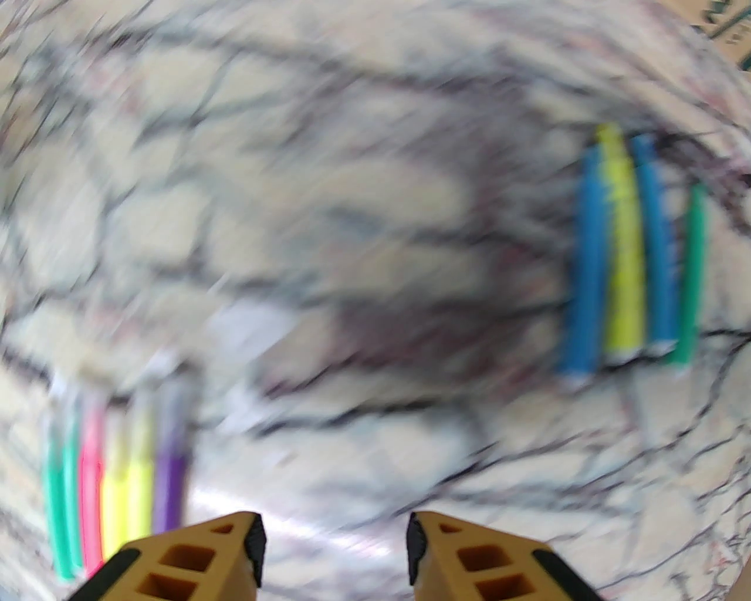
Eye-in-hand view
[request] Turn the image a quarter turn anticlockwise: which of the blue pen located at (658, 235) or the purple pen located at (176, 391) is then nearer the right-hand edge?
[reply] the purple pen
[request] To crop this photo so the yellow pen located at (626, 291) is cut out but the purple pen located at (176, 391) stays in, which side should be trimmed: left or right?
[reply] right
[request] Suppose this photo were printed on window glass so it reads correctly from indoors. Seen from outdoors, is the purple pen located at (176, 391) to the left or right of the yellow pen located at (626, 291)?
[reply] right
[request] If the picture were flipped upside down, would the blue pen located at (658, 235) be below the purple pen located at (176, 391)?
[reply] yes
